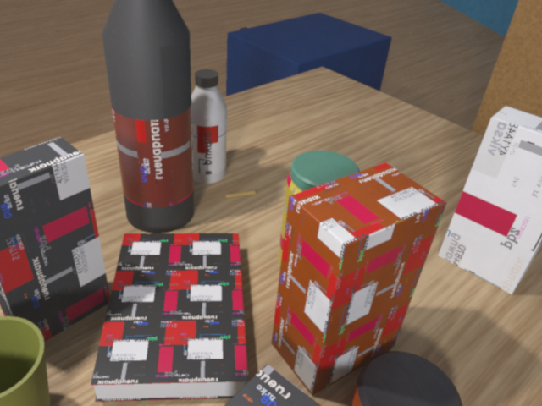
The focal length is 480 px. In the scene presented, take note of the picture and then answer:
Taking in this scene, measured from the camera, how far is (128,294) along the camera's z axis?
18.70 inches

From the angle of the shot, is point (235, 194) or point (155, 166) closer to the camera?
point (155, 166)

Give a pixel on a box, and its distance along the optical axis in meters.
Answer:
(514,194), 0.505 meters

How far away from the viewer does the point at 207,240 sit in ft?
1.799

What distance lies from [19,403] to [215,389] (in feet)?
0.512

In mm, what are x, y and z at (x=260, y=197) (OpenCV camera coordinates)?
(-15, -8, 667)

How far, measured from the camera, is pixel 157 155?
52.5 cm

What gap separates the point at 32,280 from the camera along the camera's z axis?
0.409 m

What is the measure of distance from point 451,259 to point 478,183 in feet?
0.350

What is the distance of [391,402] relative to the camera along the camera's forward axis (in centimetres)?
39.8

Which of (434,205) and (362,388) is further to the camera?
(362,388)

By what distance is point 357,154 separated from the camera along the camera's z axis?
2.555ft

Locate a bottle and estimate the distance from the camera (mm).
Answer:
(208, 128), 632 mm

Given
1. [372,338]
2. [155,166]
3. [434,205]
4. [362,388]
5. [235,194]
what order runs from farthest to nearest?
[235,194]
[155,166]
[372,338]
[362,388]
[434,205]

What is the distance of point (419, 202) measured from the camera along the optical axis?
372 mm

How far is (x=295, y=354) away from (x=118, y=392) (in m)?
0.158

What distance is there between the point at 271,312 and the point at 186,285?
0.304 feet

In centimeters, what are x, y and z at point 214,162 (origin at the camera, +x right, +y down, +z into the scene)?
(-7.8, -5.6, 66.8)

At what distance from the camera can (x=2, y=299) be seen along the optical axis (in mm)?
418

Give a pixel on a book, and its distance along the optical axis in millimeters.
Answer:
(174, 320), 454 millimeters
